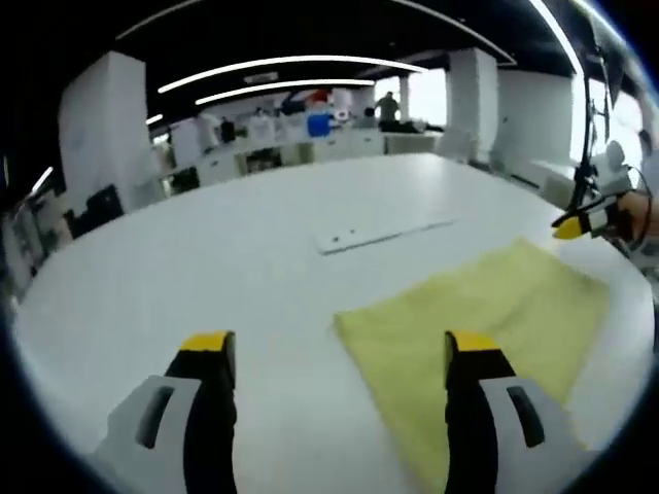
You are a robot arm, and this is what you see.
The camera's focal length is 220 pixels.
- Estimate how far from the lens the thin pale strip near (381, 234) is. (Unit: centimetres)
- 35.2 cm
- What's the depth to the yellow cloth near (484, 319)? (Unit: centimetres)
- 18.3 cm
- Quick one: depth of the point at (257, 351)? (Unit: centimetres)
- 18.2 cm
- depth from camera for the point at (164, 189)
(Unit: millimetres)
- 1976 mm
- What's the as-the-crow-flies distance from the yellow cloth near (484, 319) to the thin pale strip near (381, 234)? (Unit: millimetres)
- 211 mm
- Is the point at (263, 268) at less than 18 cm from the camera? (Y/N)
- N
